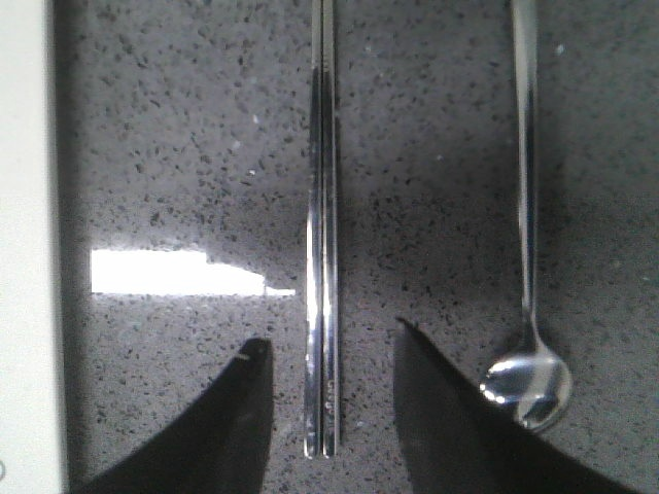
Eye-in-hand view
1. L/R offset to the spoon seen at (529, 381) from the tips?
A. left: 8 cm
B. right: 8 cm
B
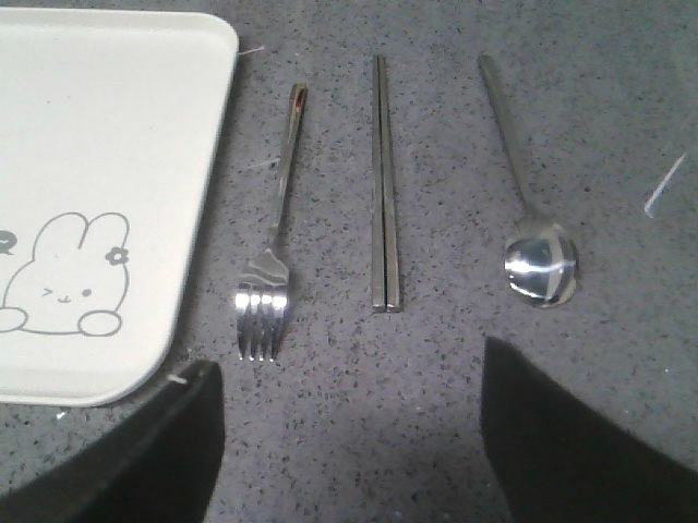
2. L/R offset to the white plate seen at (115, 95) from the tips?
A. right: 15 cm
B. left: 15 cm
B
